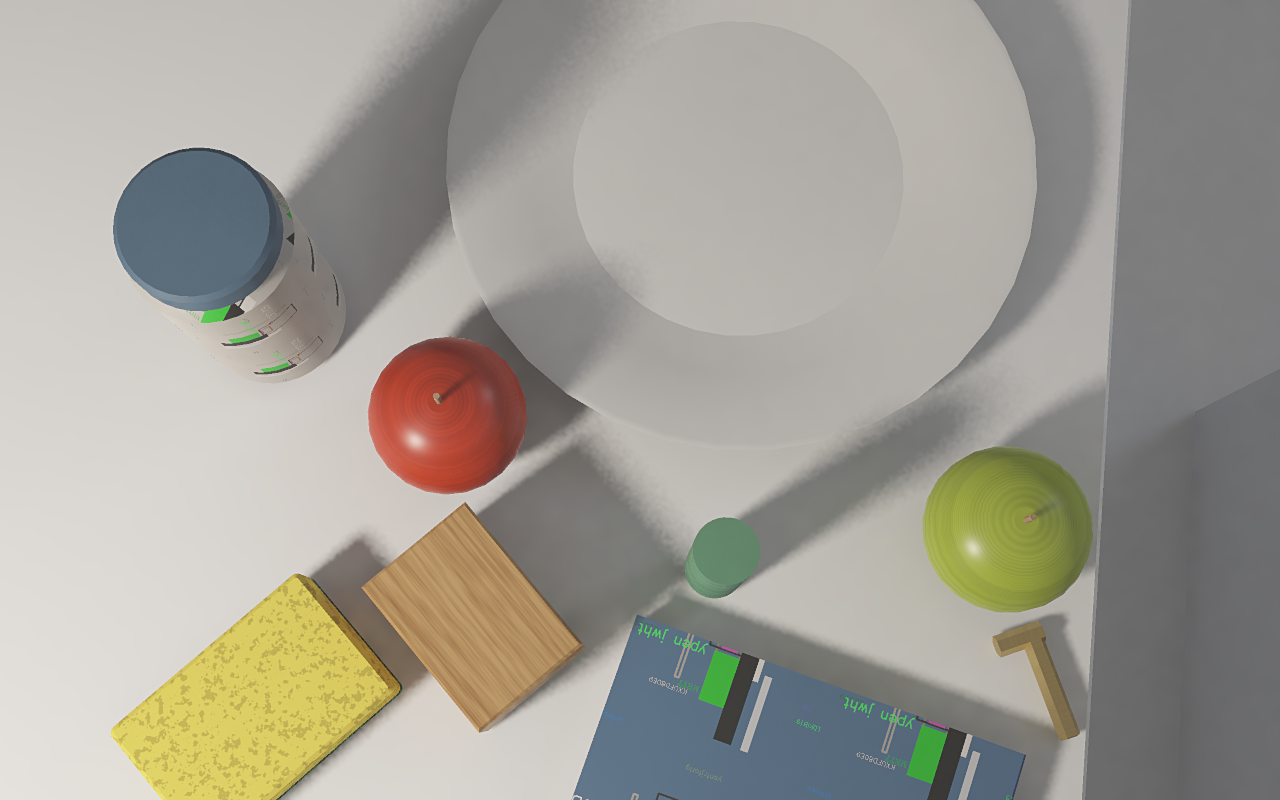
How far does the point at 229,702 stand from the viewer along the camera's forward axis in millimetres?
603

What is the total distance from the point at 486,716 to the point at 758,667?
115 mm

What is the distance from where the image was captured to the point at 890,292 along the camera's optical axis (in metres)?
0.661

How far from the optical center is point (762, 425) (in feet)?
2.083

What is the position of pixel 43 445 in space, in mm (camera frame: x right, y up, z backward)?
(-259, -20, -651)

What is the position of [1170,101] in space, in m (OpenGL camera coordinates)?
(0.575, 0.324, -1.627)

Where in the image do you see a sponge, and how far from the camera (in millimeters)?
(259, 702), 603 millimeters

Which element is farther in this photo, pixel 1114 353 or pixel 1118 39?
pixel 1114 353

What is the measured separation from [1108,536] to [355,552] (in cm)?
107.6

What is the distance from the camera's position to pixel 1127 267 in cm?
159.0

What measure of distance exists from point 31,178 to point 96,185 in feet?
0.097

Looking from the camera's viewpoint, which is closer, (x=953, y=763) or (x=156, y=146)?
(x=953, y=763)

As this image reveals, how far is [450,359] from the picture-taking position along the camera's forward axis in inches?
23.73

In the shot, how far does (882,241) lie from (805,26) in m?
0.107

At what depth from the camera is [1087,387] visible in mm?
661

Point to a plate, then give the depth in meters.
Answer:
(742, 204), 0.672 meters

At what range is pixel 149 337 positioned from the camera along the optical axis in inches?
26.01

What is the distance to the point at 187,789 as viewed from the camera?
0.596m

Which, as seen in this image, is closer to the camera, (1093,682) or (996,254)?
(996,254)
